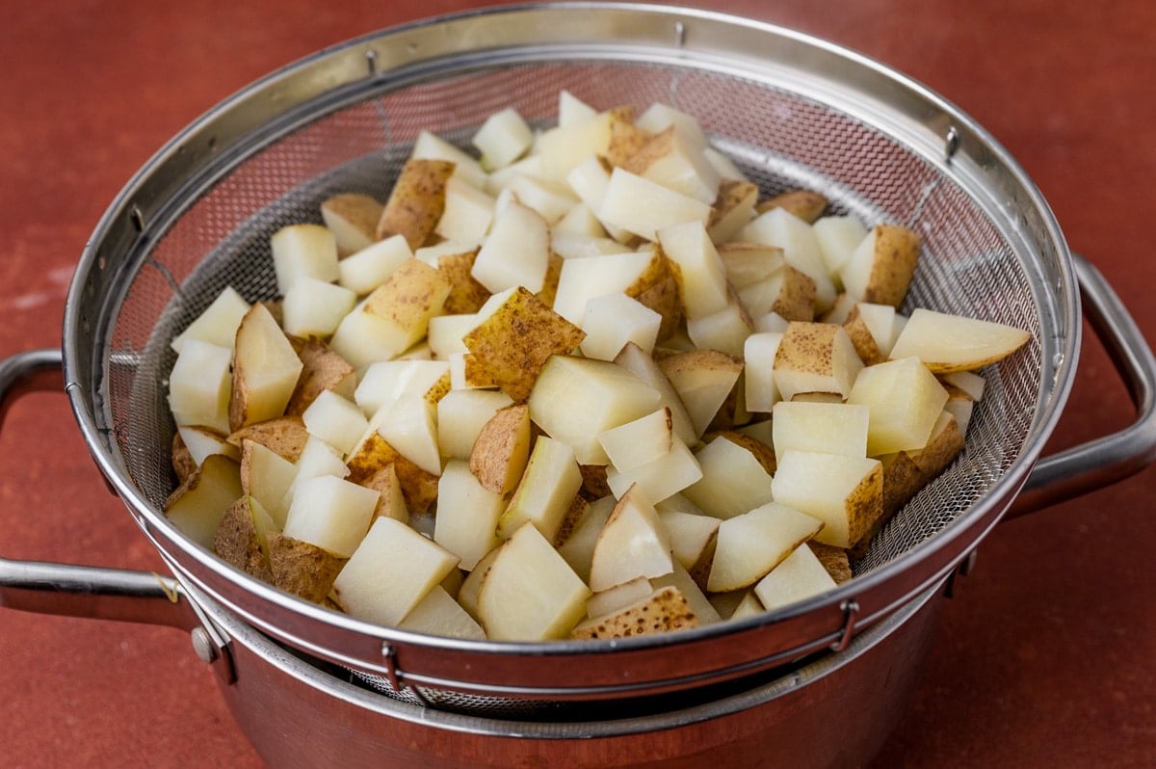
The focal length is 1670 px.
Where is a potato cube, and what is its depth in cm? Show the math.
Position in the image: (588, 403)
Edges: (528, 404), (659, 399)
Apparent span = sqrt((659 - 528)^2 + (404 - 399)^2) = 131 px
Physical span ≈ 3.0 cm
Distance = focal length * physical span / apparent span = 1670 * 3.0 / 131 = 38.2 cm
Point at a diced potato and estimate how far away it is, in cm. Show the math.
Position in the image: (956, 341)
Edges: (895, 340), (1025, 342)
Apparent span = sqrt((1025 - 895)^2 + (342 - 340)^2) = 130 px
Physical span ≈ 3.2 cm
Distance = focal length * physical span / apparent span = 1670 * 3.2 / 130 = 41.1 cm
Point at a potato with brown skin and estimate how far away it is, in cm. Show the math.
Position in the image: (261, 369)
Edges: (255, 421), (267, 307)
Apparent span = sqrt((267 - 255)^2 + (421 - 307)^2) = 115 px
Physical span ≈ 2.8 cm
Distance = focal length * physical span / apparent span = 1670 * 2.8 / 115 = 40.7 cm
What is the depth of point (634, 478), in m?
0.375
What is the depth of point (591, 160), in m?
0.452
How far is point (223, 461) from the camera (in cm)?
40.5
